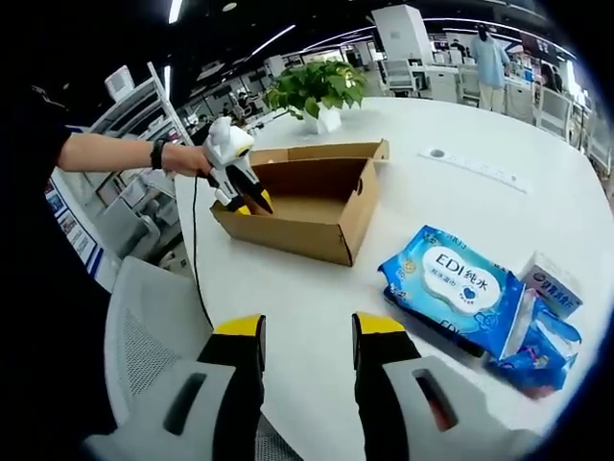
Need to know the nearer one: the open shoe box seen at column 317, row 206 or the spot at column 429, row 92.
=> open shoe box seen at column 317, row 206
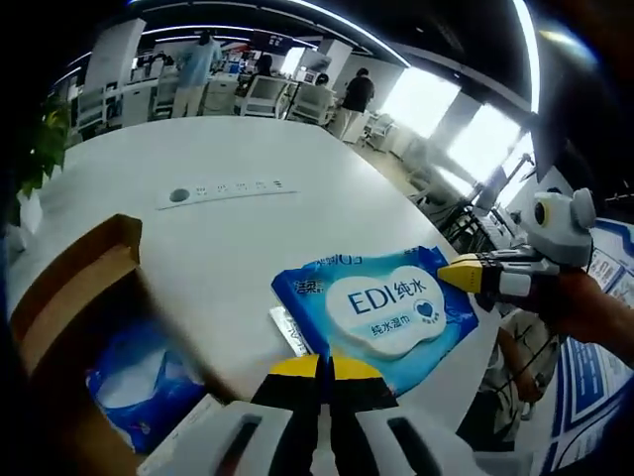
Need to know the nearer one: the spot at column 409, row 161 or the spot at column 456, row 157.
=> spot at column 456, row 157
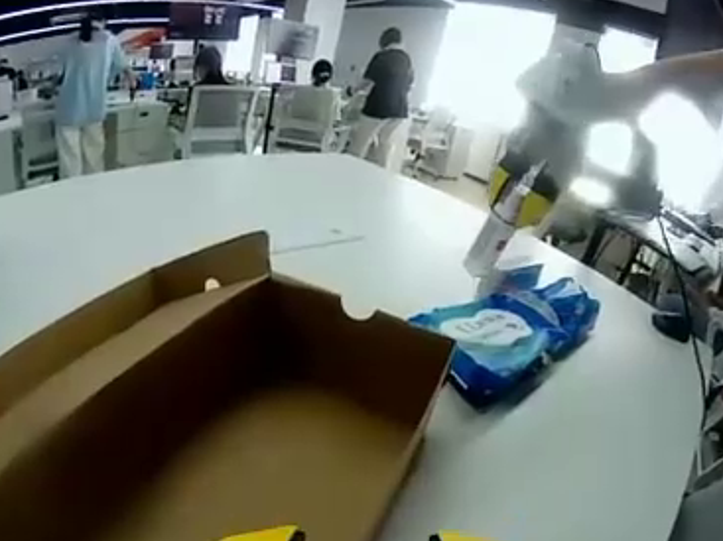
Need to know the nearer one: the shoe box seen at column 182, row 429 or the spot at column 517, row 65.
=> shoe box seen at column 182, row 429
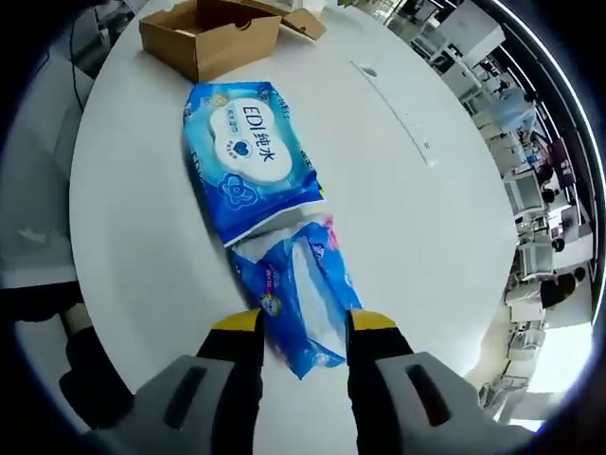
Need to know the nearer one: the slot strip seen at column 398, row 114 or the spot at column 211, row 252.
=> spot at column 211, row 252
